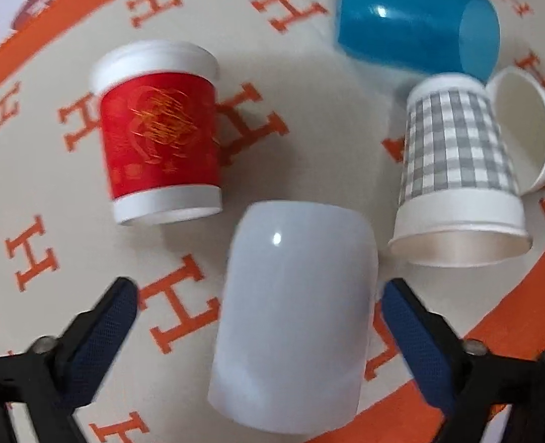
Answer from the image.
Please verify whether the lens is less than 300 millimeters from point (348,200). Yes
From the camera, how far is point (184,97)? 123 millimeters
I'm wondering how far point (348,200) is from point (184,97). 101 millimeters
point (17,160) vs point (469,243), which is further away Point (17,160)
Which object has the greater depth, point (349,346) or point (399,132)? Point (399,132)
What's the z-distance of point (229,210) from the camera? 169 millimeters
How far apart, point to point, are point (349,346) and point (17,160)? 259 millimeters
